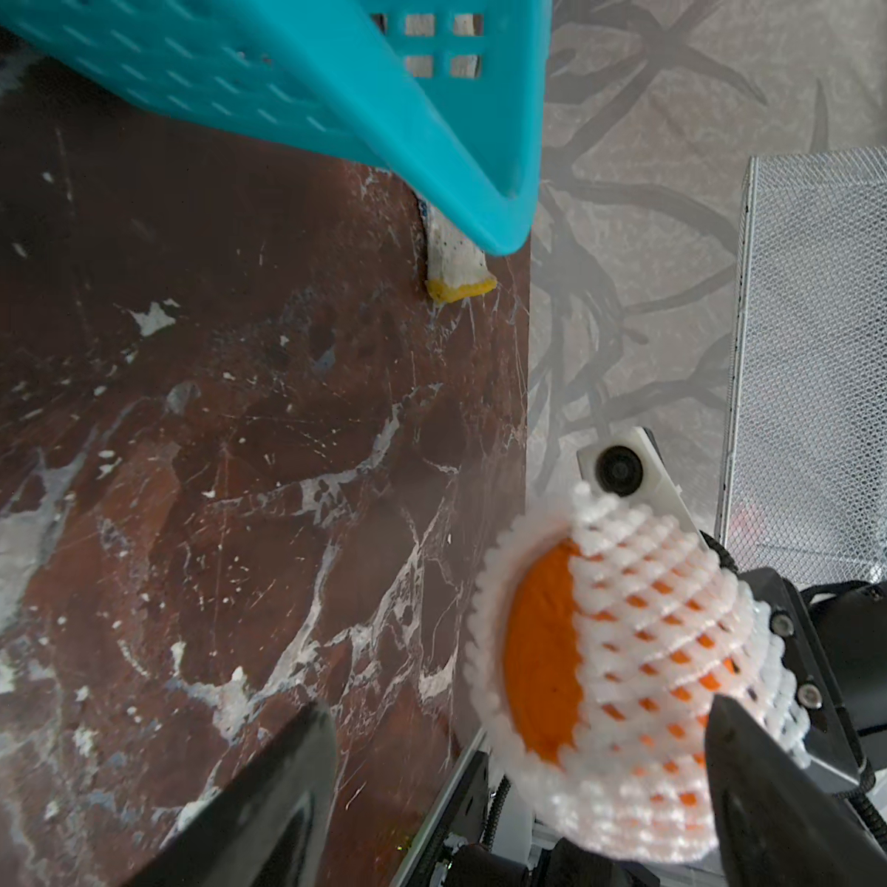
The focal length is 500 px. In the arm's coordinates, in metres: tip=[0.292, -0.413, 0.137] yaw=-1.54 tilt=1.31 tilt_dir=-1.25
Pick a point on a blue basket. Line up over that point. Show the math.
Blue basket: pixel (409, 84)
Going straight down, the gripper lands at: (55, 629)
Gap right in the image ≈ -0.005 m (measured parallel to the ground, though from here the point appears right of the landing spot)
Gap up in the image ≈ 0.103 m
Image right, in the arm's axes = (cos(yaw), sin(yaw)) = (cos(-1.54), sin(-1.54)) = (0.031, -1.000)
Image up, in the arm's axes = (-sin(yaw), cos(yaw)) = (1.000, 0.031)
Move = gap right * image right + gap up * image up = -0.005 * (0.031, -1.000) + 0.103 * (1.000, 0.031) = (0.103, 0.008) m
Goal = tip + move = (0.292, -0.413) + (0.103, 0.008) = (0.395, -0.405) m
Length of the move = sqrt(0.103^2 + 0.008^2) = 0.103 m
Lined up to begin with (within 0.02 m)? 0.103 >= 0.02, so no
